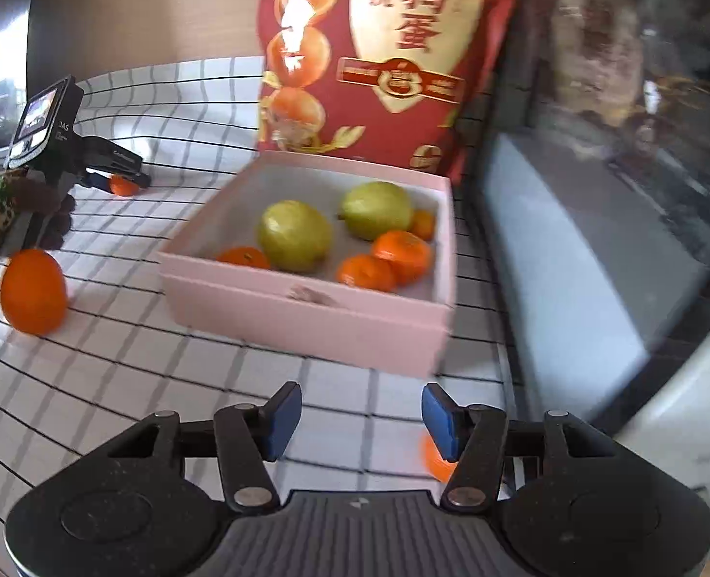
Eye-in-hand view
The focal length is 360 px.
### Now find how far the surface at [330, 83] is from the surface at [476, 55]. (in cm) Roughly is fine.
14 centimetres

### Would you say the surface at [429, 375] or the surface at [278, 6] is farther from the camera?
the surface at [278, 6]

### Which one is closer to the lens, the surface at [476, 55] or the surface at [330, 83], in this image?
the surface at [476, 55]

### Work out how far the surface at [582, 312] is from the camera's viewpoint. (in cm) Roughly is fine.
16 centimetres

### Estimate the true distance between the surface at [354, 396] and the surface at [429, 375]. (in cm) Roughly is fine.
5 centimetres

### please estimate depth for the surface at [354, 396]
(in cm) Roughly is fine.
23 centimetres

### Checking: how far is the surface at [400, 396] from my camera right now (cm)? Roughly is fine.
23 centimetres

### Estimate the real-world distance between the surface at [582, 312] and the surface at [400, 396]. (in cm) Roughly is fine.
13 centimetres

